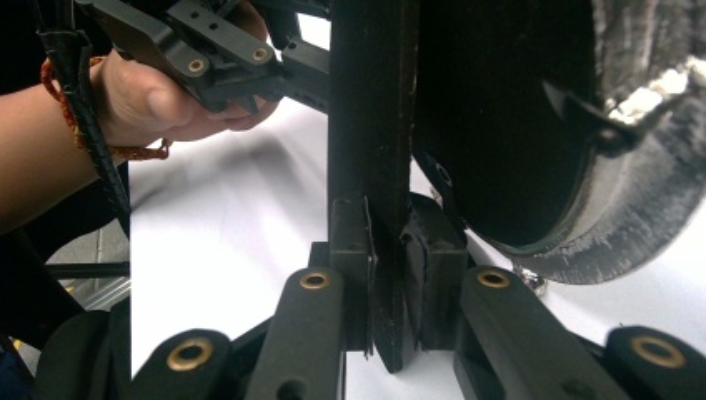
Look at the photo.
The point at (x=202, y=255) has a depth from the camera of 21.4 cm.
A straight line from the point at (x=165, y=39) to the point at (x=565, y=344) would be 16.1 cm long.
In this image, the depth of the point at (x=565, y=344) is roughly 5.3 cm.
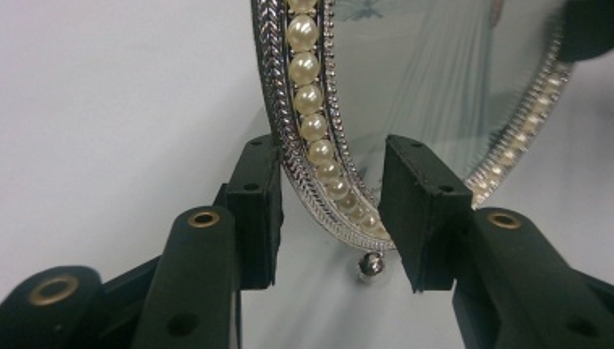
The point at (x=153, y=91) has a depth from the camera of 20.0 cm.
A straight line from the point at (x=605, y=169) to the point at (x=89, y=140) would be 27.6 cm long.
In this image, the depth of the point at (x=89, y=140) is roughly 17.4 cm.
